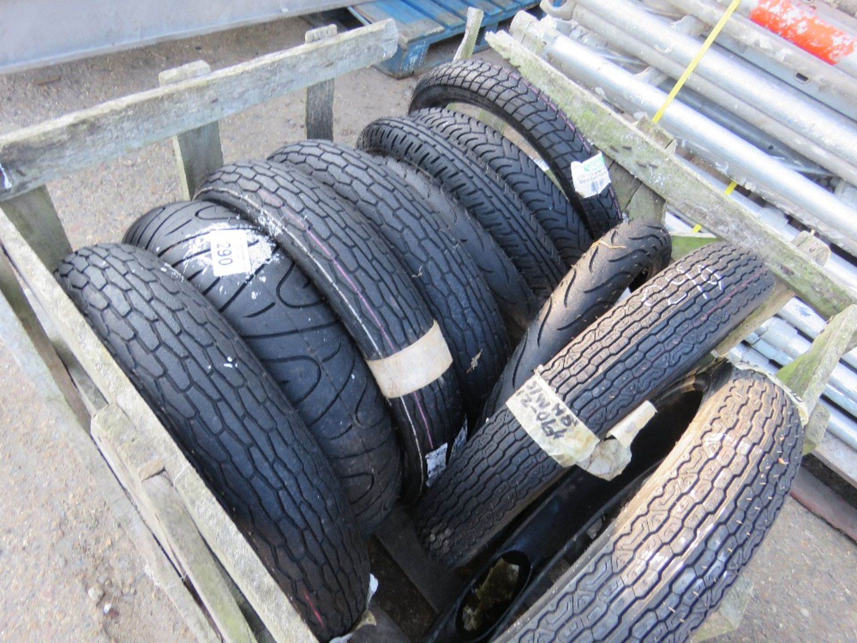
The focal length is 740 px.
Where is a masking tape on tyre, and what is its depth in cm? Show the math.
Location: (574, 431)
Endpoints: (507, 402), (629, 452)
Apparent span = sqrt((629 - 507)^2 + (452 - 402)^2) = 132 px
Real span: about 14.3 cm
Distance = focal length * real span / apparent span = 740 * 14.3 / 132 = 80.2 cm
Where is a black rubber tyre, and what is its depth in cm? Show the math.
Location: (594, 392)
Endpoints: (424, 541), (750, 256)
Apparent span = sqrt((750 - 424)^2 + (541 - 256)^2) = 433 px
Real span: about 49.5 cm
Distance = focal length * real span / apparent span = 740 * 49.5 / 433 = 84.6 cm
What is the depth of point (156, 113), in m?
0.919
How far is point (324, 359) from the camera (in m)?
0.855
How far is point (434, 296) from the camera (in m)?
0.951
